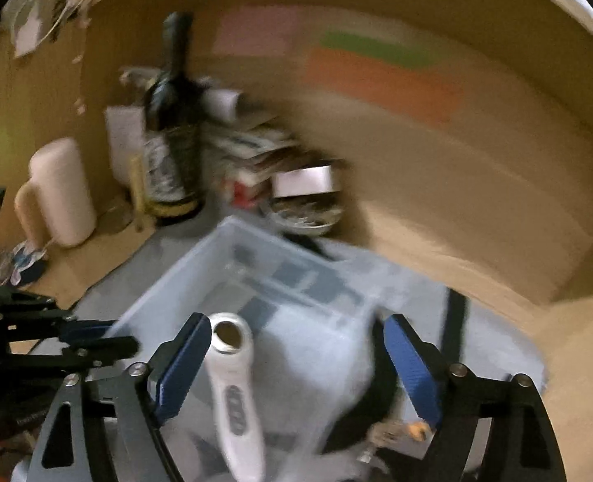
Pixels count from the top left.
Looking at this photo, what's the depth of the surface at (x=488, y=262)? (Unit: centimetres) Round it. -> 31 cm
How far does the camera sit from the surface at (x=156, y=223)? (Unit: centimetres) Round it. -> 30 cm
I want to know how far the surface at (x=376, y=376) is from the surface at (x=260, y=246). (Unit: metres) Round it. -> 0.18 m
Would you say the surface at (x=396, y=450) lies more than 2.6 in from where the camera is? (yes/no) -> yes
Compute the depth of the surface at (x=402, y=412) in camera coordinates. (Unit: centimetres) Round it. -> 19 cm
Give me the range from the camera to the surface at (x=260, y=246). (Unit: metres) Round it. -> 0.25 m
